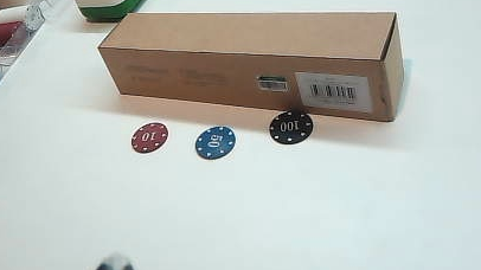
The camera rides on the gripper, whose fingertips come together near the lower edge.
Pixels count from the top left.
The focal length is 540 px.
> Give the lateral move that would center the gripper on the blue chip at x=215, y=141.
1) left 0.048 m
2) right 0.048 m
2
> The red chip at x=149, y=137 — how far ahead of the fingertips along the approach axis?
1) 0.212 m
2) 0.353 m
3) 0.587 m
2
> I need to know whether the rectangular box at x=318, y=63 is less than 0.23 m from the hand's fingertips.
1) No
2) Yes
1
> What distance is the white barcode label at x=322, y=90 from the camera at?
1) 0.136 m
2) 0.462 m
3) 0.250 m
4) 0.852 m
2
> Give me the range from the camera to the blue chip at x=215, y=141.
1) 0.501 m
2) 0.232 m
1
> The white barcode label at x=322, y=90 is to the right of the end effector, true?
1) No
2) Yes
2
